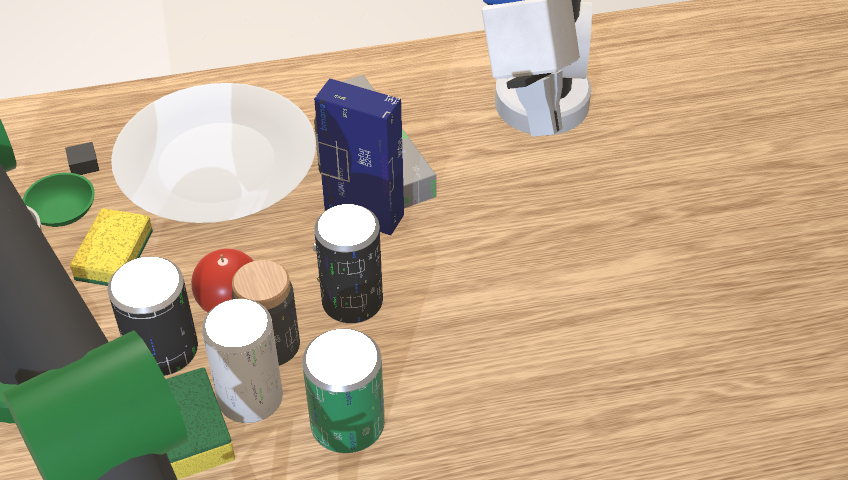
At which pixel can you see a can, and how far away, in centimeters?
(155,310), 119.5 centimeters

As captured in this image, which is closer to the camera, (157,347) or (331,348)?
(331,348)

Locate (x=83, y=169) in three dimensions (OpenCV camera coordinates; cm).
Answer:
(-40.5, -8.4, 147.0)

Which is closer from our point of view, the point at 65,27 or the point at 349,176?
the point at 349,176

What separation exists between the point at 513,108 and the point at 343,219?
0.342 m

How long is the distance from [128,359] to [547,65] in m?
0.402

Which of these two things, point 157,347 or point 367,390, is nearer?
point 367,390

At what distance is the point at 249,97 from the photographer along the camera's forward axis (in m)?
1.540

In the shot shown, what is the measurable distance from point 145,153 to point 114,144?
3.8 cm

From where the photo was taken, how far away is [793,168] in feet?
4.839

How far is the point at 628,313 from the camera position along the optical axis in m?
1.326

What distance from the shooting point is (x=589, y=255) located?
1.383 meters

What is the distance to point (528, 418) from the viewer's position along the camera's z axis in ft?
4.054

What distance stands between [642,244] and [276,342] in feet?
1.419

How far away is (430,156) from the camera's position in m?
1.493

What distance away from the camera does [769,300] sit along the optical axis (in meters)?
1.337

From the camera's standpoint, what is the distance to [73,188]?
1.446 m

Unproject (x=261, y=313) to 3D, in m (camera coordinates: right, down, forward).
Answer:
(-0.154, 0.070, 1.172)
